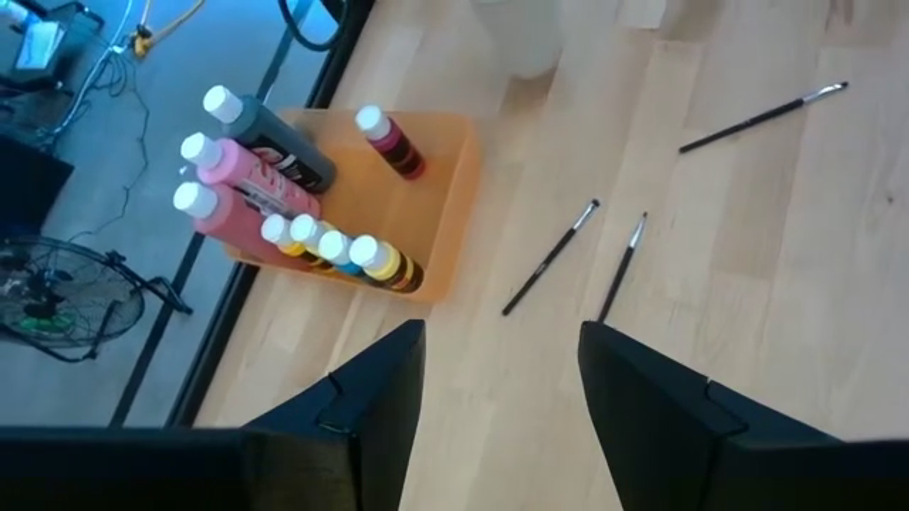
**Question:** Would the magenta paint bottle at column 229, row 165 remain out ahead of the end effector after it moves 31 inches forward? Yes or no?
**Answer:** No

**Question:** Would the orange tray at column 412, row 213 remain out ahead of the end effector after it moves 20 inches forward? Yes or no?
**Answer:** No

**Question:** Is the target, the orange tray, left or right of where the fingers are? Reply in plain English.
**Answer:** For the orange tray, it's left.

**Question:** The magenta paint bottle at column 229, row 165 sits on which side of the fingers, left or right? Reply in plain English.
**Answer:** I'm going with left.

